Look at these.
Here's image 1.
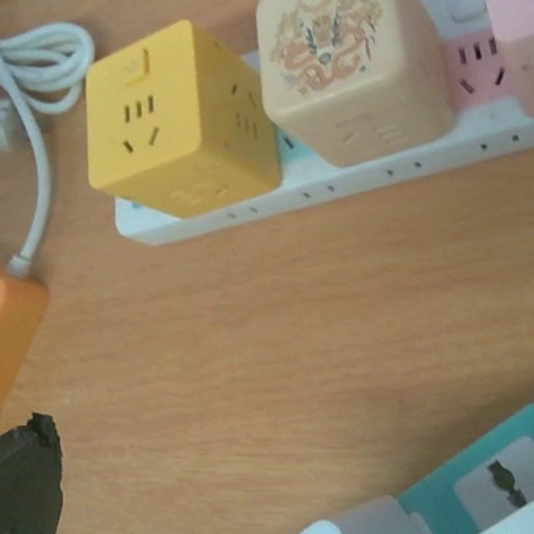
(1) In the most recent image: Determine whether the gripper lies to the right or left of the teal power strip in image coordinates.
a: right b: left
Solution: b
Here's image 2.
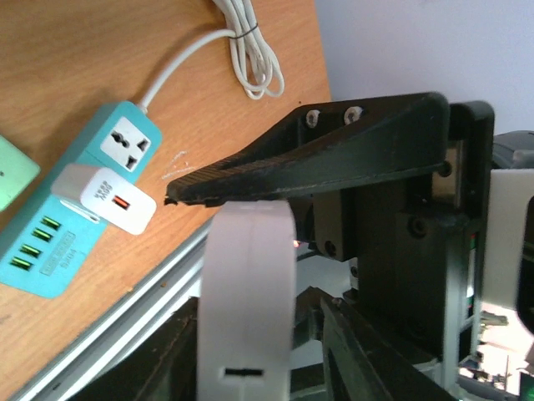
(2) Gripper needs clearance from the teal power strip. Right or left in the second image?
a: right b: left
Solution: a
